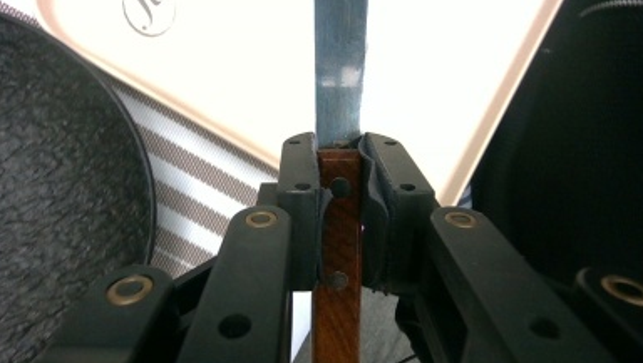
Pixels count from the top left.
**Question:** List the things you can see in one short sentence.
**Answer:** There is a black gripper, a metal blade with a wooden handle, a pale tray, a striped cloth and dark objects on both sides.

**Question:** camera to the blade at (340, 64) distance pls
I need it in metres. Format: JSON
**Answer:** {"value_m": 0.096}

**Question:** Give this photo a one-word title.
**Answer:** Gripping

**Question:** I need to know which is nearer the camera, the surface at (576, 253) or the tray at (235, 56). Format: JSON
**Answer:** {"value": "tray at (235, 56)"}

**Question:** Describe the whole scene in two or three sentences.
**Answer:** A black gripper holds the brown wooden handle of a tool with a flat metal blade, which points away over a pale, cream-coloured tray. A striped cloth lies beneath, with a dark, rough-textured round item on the left and a black object on the right.

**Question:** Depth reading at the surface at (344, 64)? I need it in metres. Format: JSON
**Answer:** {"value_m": 0.096}

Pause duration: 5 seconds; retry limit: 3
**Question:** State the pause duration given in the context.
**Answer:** The pause duration is 5 seconds.

